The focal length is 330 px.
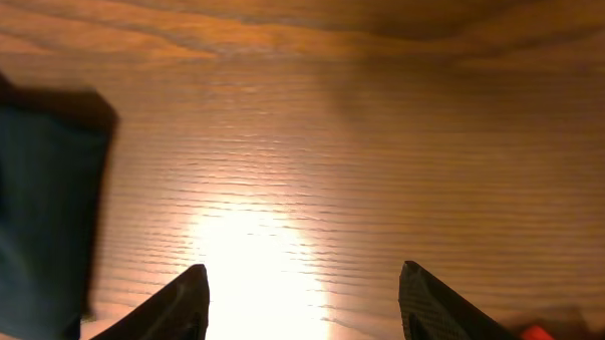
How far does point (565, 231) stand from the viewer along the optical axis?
198mm

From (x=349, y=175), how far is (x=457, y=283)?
9.9 cm

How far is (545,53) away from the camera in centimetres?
18.2

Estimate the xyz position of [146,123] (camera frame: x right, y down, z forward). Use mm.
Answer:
(-98, -29, 204)

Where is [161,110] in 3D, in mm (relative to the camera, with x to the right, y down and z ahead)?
(-88, -37, 202)

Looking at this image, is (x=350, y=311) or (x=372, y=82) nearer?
(x=372, y=82)

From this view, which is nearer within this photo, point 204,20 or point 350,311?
point 204,20

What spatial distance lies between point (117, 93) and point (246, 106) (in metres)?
0.08

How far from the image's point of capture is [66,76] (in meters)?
0.20

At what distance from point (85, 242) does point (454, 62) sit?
0.26 m

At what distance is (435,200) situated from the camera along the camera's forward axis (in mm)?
200

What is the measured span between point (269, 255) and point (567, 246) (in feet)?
0.61

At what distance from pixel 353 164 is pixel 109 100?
0.16m

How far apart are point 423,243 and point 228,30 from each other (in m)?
0.18

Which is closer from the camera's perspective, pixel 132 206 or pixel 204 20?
pixel 204 20

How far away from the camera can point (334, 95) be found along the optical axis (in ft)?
0.64

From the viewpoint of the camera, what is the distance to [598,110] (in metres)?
0.18

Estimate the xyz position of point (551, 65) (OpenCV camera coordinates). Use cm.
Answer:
(14.1, -5.9, 18.3)

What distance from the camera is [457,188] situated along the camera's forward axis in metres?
0.20

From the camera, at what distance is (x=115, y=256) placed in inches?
8.67

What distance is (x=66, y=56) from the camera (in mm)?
200
